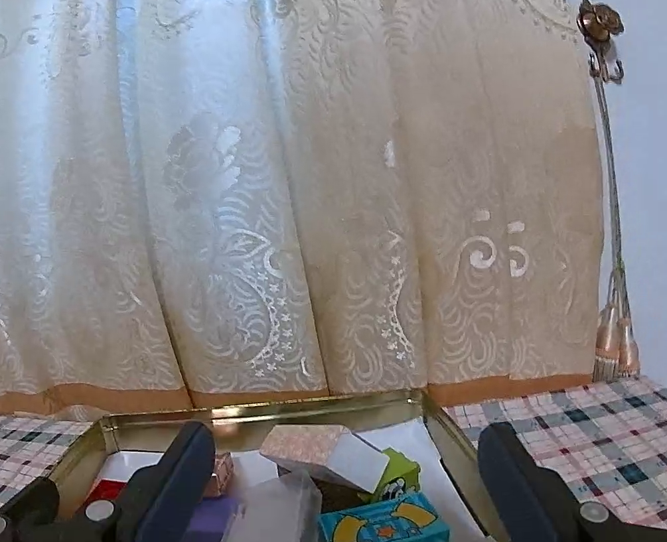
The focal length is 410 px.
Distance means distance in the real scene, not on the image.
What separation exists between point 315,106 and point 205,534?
0.36m

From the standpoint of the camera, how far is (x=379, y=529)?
0.590 feet

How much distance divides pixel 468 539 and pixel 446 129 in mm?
321

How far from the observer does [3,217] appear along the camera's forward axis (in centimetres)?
36.8

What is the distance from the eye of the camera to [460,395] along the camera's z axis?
38.8 cm

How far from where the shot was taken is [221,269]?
365 mm

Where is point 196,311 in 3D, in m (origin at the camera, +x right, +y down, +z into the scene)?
(-0.133, 0.037, 0.380)

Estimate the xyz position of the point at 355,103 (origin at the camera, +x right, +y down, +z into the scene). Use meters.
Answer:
(0.019, -0.152, 0.348)

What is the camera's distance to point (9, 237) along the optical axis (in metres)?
0.38

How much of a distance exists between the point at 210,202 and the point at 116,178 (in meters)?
0.10

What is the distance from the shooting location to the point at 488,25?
12.41 inches

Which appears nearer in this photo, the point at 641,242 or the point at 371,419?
the point at 371,419

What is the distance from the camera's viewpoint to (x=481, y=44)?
319 millimetres

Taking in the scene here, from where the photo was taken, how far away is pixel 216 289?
37.0 cm

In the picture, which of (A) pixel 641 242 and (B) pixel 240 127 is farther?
(A) pixel 641 242

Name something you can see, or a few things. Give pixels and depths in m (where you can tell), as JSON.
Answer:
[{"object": "clear plastic box", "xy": [267, 531]}, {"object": "teal block", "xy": [382, 533], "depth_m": 0.176}, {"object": "curtain tassel", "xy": [614, 339], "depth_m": 0.412}]

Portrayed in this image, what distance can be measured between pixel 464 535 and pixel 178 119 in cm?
40.6

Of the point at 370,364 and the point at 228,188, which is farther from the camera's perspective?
the point at 370,364
